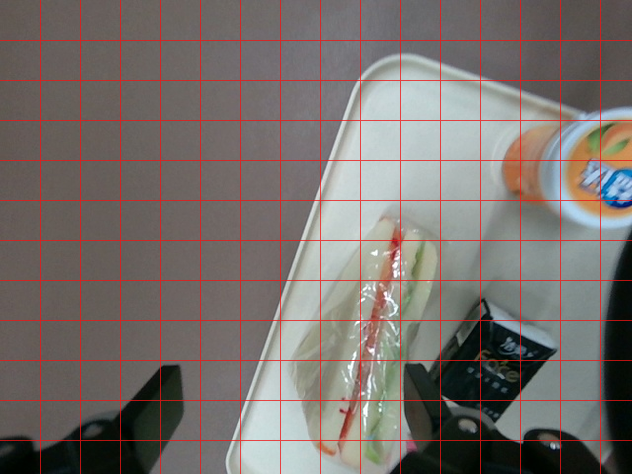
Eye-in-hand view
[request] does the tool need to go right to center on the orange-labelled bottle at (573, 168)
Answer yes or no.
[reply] Yes.
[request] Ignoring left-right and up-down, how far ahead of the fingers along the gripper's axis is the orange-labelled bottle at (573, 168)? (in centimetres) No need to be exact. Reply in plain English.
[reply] I'd say 3 cm.
